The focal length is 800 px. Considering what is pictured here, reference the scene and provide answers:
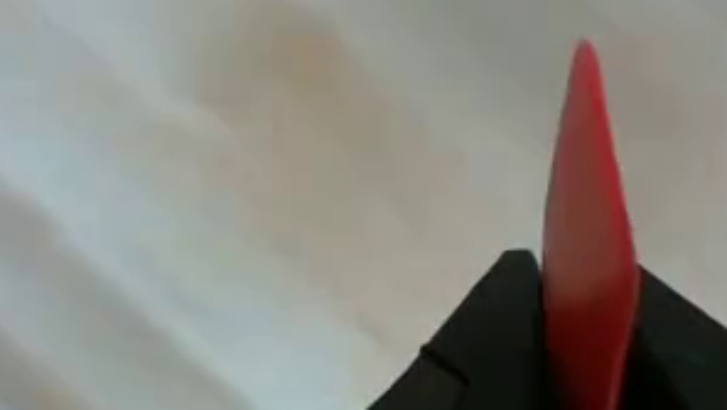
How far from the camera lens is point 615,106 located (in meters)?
0.120

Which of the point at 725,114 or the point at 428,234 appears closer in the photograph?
the point at 725,114

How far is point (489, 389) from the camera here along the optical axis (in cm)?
6.8

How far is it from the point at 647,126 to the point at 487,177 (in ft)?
0.097

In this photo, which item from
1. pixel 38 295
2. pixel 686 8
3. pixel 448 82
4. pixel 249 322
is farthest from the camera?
pixel 38 295

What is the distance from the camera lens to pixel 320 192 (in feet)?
0.506

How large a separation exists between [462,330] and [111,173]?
11.4 cm

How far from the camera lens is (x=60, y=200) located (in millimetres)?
186

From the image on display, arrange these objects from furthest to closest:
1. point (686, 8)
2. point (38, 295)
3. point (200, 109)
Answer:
point (38, 295) > point (200, 109) > point (686, 8)

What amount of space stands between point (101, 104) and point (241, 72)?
0.034 metres

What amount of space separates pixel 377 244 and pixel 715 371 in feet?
0.299

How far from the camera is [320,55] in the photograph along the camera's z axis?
0.456 feet

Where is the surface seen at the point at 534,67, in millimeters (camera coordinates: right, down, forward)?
(27, -22, 123)

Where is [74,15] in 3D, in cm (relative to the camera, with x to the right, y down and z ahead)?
(-5.2, -3.5, 15.7)

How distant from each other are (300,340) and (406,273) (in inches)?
1.33

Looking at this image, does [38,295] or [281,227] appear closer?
[281,227]

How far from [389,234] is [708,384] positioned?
0.090m

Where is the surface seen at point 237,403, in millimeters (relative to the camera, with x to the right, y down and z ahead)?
(-28, 46, 197)

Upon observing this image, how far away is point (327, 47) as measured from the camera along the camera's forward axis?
138 millimetres

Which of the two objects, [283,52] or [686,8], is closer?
[686,8]

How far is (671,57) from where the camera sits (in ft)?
0.368

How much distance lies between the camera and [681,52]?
111 mm

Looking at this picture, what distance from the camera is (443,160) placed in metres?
0.139
